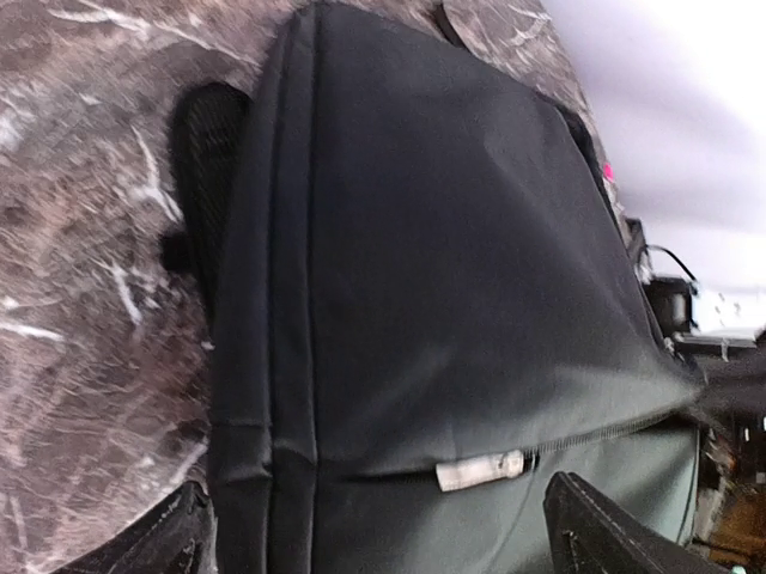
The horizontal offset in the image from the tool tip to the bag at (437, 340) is 2.3 cm to the right.
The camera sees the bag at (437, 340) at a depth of 16.2 cm.
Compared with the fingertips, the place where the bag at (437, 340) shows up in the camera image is higher.
